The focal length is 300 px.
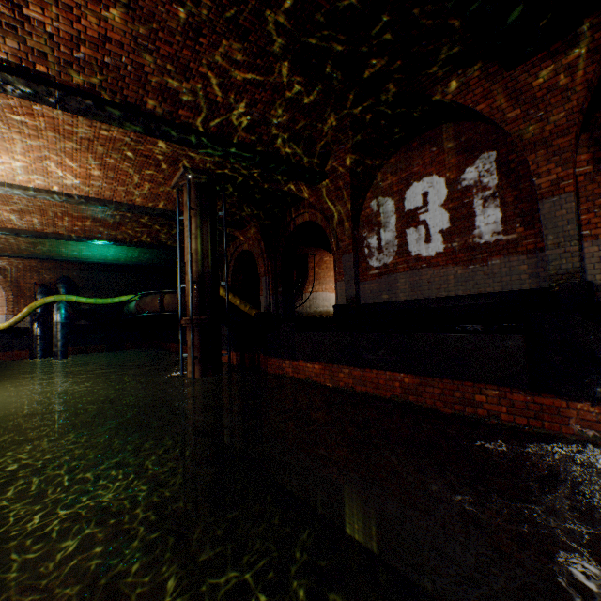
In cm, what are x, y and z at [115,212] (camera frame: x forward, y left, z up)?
(1154, 712, 337)

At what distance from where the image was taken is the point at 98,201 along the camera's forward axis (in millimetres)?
9445

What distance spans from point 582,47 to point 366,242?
5.36 metres

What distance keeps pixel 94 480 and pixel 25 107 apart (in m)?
12.2

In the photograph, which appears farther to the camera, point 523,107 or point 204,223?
point 204,223

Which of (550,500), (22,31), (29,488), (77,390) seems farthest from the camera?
(77,390)

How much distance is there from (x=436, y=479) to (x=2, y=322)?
81.6 ft

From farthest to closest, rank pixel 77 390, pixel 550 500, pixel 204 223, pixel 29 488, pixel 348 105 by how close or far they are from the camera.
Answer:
pixel 77 390
pixel 29 488
pixel 204 223
pixel 348 105
pixel 550 500

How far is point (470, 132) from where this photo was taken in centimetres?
655

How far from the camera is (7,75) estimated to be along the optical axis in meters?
4.63

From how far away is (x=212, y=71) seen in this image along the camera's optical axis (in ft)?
17.2

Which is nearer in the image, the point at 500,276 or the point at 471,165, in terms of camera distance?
the point at 500,276

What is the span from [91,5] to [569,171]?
302 inches

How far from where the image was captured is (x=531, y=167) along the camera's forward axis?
5453mm

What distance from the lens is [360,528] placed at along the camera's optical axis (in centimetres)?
613

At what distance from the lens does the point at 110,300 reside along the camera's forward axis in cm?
1945

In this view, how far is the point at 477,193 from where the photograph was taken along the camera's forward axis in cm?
644

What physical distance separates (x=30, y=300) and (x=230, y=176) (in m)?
18.9

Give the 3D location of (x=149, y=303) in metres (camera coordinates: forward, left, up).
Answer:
(14.57, 7.31, -0.16)

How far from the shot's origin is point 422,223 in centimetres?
746

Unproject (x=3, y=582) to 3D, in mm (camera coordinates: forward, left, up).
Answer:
(6887, 6811, -6467)

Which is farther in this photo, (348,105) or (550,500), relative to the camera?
(348,105)

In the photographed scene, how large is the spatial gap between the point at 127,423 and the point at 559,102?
69.6 ft
